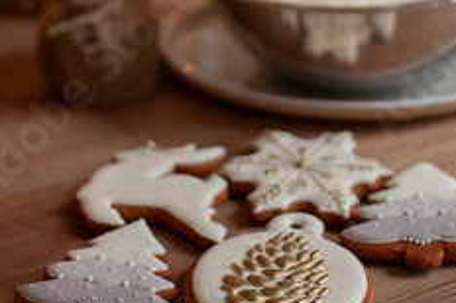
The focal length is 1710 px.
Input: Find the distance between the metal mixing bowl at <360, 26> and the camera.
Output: Approx. 925 mm.
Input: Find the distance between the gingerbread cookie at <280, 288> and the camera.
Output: Approx. 798 mm.
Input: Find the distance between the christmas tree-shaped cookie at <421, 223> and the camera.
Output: Approx. 844 mm.
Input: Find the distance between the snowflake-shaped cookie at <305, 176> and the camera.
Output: Approx. 886 mm.
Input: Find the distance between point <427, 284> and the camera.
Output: Approx. 819 mm.
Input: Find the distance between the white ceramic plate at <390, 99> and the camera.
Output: Approx. 962 mm.
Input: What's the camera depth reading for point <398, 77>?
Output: Approx. 960 mm.
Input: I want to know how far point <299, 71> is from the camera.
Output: Approx. 958 mm.
